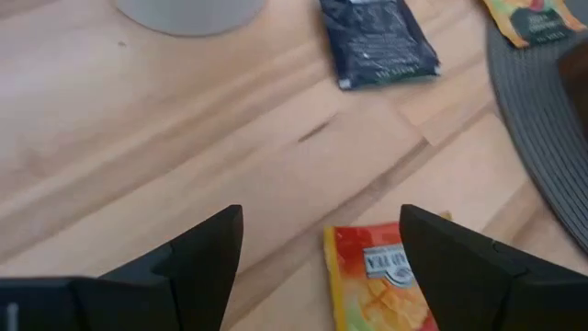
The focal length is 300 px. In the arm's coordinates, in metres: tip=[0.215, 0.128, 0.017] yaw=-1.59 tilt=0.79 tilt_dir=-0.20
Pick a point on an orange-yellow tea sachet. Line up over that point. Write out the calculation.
Orange-yellow tea sachet: pixel (378, 279)
Spot straight below the gripper: (308, 234)
Error right in the picture ≈ 0.029 m
Error up in the picture ≈ -0.018 m
Picture right, in the arm's axes = (cos(yaw), sin(yaw)) = (cos(-1.59), sin(-1.59)) = (-0.019, -1.000)
Picture up, in the arm's axes = (-sin(yaw), cos(yaw)) = (1.000, -0.019)
Move = error right × picture right + error up × picture up = 0.029 × (-0.019, -1.000) + (-0.018) × (1.000, -0.019) = (-0.019, -0.029) m
Goal = tip + move = (0.215, 0.128) + (-0.019, -0.029) = (0.196, 0.099) m
Length of the move = √((-0.019)² + (-0.029)²) = 0.035 m
Lined up before moving (within 0.02 m)? 0.035 ≥ 0.02, so no
